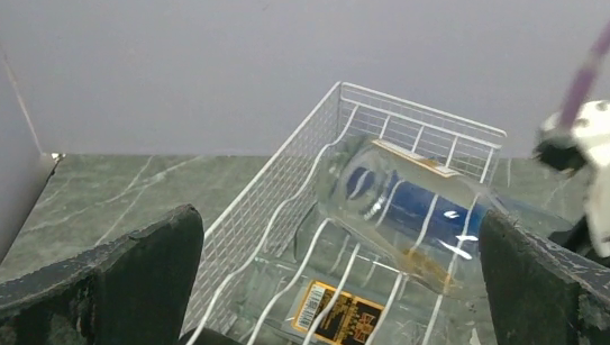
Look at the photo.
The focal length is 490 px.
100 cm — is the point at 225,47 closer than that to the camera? yes
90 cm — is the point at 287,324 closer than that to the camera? yes
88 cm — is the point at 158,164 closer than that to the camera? yes
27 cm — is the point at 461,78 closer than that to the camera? no
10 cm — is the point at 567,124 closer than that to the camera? no
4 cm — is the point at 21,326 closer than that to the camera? no
